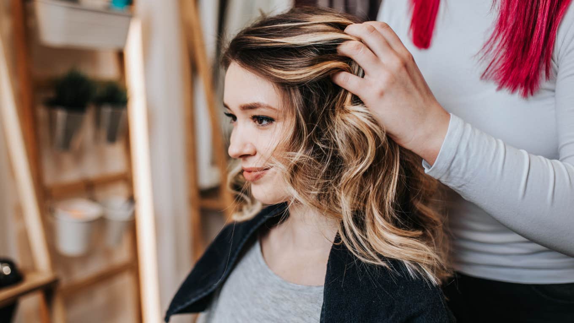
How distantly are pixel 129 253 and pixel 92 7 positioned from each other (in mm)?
1023

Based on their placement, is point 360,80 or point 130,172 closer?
point 360,80

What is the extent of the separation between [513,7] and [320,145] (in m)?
0.36

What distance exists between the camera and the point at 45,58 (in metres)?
1.47

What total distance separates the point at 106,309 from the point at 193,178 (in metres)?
0.69

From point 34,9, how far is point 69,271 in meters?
0.99

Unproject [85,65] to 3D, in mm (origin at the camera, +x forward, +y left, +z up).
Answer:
(1591, 800, 383)

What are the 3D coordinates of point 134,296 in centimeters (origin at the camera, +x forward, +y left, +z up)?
(176, 67, -59)

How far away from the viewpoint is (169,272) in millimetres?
1710

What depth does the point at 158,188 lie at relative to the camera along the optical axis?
1671 millimetres

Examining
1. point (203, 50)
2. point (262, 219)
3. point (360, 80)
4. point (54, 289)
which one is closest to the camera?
point (360, 80)

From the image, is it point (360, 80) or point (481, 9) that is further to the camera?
point (481, 9)

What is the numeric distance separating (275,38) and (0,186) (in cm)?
119

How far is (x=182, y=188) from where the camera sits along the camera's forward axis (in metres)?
1.75

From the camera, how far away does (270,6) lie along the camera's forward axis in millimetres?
1610

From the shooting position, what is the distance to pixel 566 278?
66 cm

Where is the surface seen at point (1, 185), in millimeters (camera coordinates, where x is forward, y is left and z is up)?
(1328, 950, -81)

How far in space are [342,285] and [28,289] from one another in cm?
99

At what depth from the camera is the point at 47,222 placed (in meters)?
1.37

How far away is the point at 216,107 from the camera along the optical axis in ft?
5.58

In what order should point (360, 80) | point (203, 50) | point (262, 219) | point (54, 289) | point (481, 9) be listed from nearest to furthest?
point (360, 80)
point (481, 9)
point (262, 219)
point (54, 289)
point (203, 50)

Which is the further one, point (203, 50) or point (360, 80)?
point (203, 50)

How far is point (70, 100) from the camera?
134 cm
